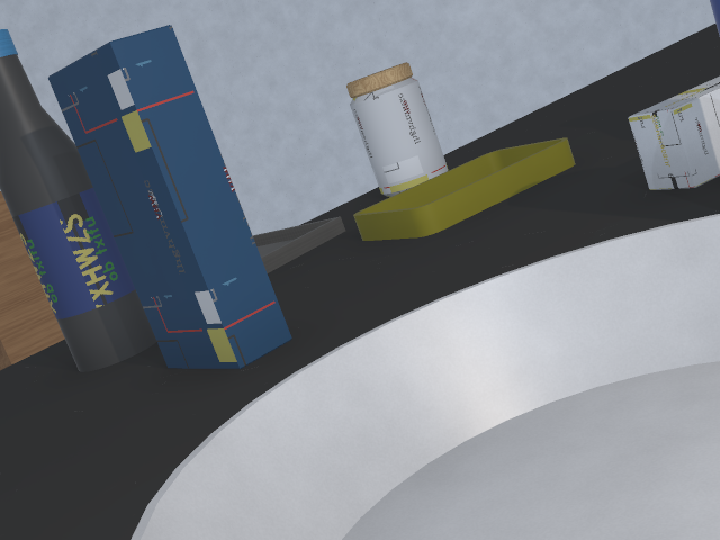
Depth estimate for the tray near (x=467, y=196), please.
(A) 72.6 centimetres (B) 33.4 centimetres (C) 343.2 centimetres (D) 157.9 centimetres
(A)
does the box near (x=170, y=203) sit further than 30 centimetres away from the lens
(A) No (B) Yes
(B)
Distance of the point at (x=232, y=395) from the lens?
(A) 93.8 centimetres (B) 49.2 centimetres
(B)
